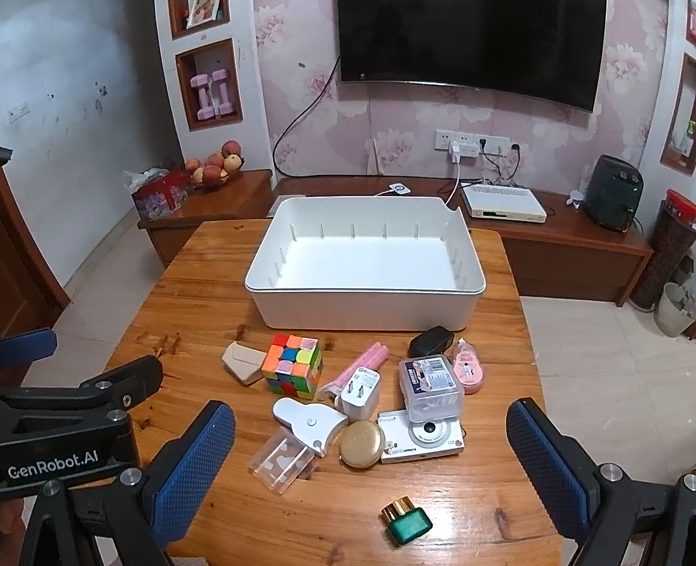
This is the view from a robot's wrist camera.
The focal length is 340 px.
The estimated depth of the spot at pixel (356, 325) from the camera is 45 cm.
The estimated depth of the spot at pixel (419, 137) from the camera is 132 cm.
The estimated depth of the spot at pixel (442, 125) from the camera is 126 cm.
The estimated depth of the spot at pixel (573, 407) from the camera is 93 cm.
The estimated depth of the spot at pixel (563, 197) from the camera is 132 cm.
The estimated depth of the spot at pixel (407, 99) from the camera is 121 cm.
The direct distance between the spot at pixel (563, 197) and the spot at pixel (419, 137) works out to 74 cm.
The spot at pixel (462, 521) and the spot at pixel (573, 407) sit about 98 cm from each other.
